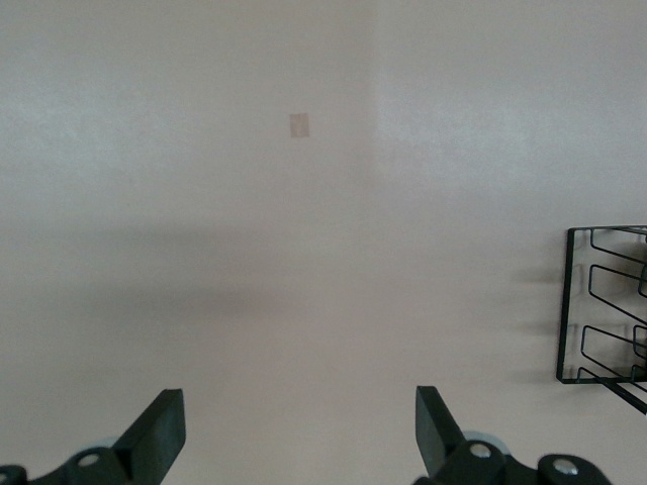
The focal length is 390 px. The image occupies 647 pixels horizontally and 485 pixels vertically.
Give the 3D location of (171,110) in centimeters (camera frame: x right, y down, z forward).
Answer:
(-20.0, -17.6, 50.2)

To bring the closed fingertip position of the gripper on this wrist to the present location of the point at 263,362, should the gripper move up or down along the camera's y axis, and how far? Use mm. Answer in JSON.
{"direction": "down", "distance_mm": 103}

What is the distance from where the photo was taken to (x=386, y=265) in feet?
1.761

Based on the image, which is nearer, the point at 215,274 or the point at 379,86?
the point at 379,86

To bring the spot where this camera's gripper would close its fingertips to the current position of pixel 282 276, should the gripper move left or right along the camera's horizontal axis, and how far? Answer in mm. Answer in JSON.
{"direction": "left", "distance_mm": 50}

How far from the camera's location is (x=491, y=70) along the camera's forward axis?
19.49 inches

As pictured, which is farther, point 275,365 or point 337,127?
point 275,365

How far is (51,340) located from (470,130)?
0.647m

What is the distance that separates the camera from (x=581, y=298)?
54.5 centimetres

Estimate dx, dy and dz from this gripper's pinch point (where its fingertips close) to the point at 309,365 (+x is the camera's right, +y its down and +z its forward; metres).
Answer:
(-0.014, 0.107, 0.396)

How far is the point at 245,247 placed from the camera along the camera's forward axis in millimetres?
532

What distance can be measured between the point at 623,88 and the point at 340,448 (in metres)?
0.626

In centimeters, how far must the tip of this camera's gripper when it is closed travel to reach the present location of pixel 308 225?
37.5

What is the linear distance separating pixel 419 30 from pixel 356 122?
13.6 cm

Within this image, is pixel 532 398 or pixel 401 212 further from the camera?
pixel 532 398

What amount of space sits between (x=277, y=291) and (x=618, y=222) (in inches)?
18.67

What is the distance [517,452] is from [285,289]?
428mm

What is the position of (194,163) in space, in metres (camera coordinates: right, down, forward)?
(-0.173, -0.110, 0.513)

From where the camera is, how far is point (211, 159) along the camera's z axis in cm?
51.2

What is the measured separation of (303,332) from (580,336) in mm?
395

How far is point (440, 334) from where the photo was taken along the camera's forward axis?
554mm

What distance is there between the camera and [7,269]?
0.535m

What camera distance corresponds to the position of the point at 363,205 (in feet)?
1.716

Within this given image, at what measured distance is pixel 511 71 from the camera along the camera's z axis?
495 millimetres

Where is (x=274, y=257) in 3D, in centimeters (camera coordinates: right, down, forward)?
(-7.1, 1.4, 53.4)
